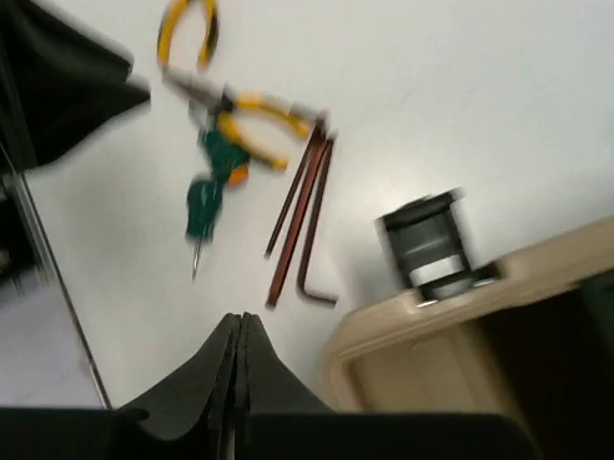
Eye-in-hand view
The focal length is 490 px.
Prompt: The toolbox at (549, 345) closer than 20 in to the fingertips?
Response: yes

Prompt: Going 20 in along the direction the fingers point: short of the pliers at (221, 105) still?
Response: no

